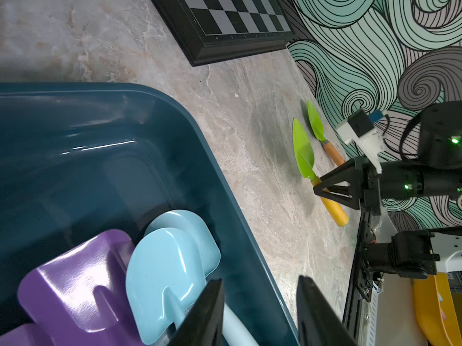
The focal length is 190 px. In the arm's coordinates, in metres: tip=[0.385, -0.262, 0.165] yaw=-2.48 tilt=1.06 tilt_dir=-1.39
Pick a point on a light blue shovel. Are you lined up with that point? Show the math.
Light blue shovel: pixel (177, 253)
Where the gripper would land if lowered straight down: (174, 275)
Gap right in the image ~ -0.002 m
Gap up in the image ~ 0.018 m
Image right, in the arm's axes = (cos(yaw), sin(yaw)) = (cos(-2.48), sin(-2.48)) = (-0.789, -0.614)
Image up, in the arm's axes = (-sin(yaw), cos(yaw)) = (0.614, -0.789)
Move = gap right * image right + gap up * image up = -0.002 * (-0.789, -0.614) + 0.018 * (0.614, -0.789) = (0.013, -0.013) m
New position = tip + move = (0.385, -0.262) + (0.013, -0.013) = (0.398, -0.275) m
Distance to move = sqrt(0.013**2 + (-0.013)**2) = 0.018 m
Lined up (within 0.02 m)? 0.018 < 0.02, so yes
